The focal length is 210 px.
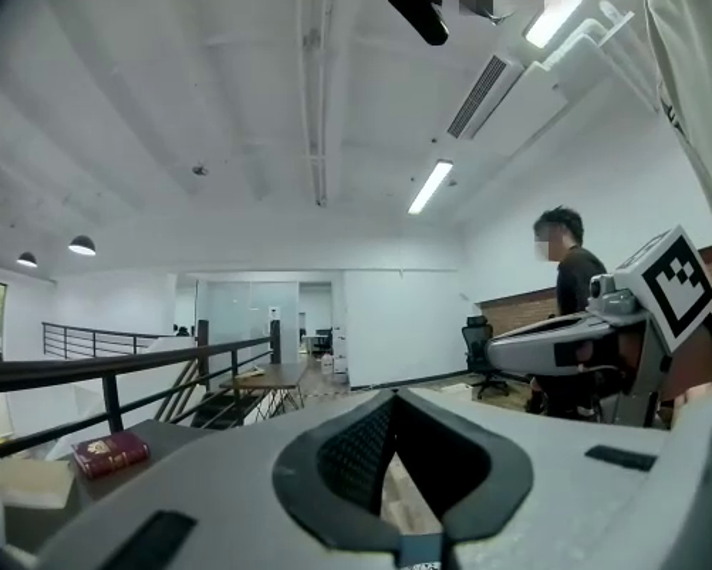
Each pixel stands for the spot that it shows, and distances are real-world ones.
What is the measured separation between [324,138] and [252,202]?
92.75 inches

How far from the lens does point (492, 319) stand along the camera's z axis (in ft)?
11.811

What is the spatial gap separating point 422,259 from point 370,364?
231.4 cm

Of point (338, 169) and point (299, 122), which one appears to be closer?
point (299, 122)

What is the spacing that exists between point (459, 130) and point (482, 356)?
10.309ft

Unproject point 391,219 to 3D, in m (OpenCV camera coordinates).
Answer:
(0.713, -1.358, 4.265)

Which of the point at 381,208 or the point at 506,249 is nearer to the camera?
the point at 506,249

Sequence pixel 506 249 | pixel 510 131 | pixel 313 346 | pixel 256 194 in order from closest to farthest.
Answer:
pixel 510 131
pixel 506 249
pixel 256 194
pixel 313 346

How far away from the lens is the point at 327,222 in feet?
13.598

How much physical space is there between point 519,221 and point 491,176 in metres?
0.903

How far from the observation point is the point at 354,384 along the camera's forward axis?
3.714 metres

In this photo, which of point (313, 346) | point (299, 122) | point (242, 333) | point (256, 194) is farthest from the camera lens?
point (313, 346)

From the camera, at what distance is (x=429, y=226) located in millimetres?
4324

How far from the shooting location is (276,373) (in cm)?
201.6

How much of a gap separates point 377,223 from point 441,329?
2.486m

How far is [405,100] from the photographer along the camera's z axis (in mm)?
1954

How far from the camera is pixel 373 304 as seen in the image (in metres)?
3.995

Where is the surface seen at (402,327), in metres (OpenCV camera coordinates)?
(0.880, 0.816, 3.943)

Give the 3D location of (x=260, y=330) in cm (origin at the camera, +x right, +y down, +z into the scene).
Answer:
(-248.5, 116.7, 539.5)

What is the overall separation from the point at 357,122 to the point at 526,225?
284.7 centimetres

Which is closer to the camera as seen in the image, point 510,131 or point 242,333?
point 510,131

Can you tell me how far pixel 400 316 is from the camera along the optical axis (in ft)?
13.064

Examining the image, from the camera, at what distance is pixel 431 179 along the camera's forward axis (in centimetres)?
253.4
